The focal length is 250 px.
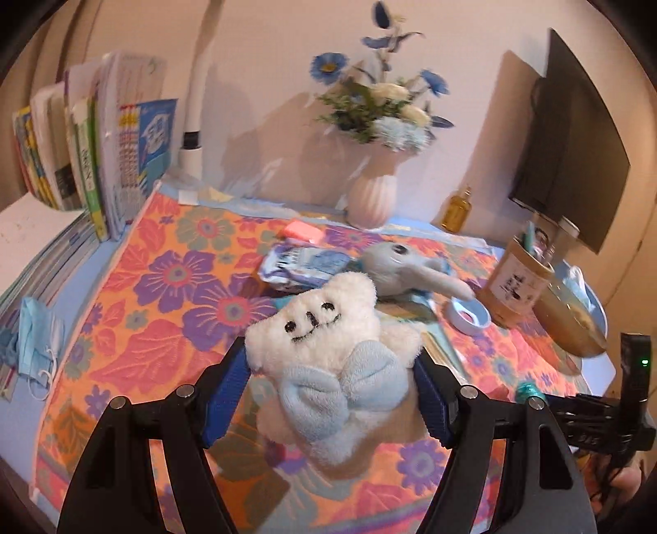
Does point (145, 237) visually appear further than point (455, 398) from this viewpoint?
Yes

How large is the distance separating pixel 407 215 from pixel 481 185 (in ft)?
0.788

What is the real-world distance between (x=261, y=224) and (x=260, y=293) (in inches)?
6.22

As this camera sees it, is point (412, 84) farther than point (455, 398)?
Yes

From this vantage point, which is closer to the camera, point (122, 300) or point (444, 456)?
point (444, 456)

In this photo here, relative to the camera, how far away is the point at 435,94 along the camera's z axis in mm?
355

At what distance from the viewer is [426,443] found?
173 mm

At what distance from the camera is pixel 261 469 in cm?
13.6

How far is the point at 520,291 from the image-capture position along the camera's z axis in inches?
11.33

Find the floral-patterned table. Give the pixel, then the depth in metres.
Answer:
(164, 296), 0.238 metres

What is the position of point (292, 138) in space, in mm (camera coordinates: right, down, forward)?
(-66, -267, 444)

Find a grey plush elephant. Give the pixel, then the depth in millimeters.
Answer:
(405, 269), 226 millimeters

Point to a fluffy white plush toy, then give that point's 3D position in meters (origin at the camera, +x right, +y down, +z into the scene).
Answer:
(325,341), at (0.000, 0.026, 0.097)

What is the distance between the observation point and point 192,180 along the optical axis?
386 mm

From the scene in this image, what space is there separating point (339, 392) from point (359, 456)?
3.7cm

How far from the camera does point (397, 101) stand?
1.142 ft

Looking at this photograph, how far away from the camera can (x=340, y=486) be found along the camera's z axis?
0.136m

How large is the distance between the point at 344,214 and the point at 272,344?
453mm

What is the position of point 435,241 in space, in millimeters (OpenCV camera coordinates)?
(233, -69, 500)

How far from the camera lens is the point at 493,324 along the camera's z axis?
1.066ft

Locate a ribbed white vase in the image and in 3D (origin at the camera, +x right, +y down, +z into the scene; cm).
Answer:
[374,197], at (8.4, -13.4, 42.3)
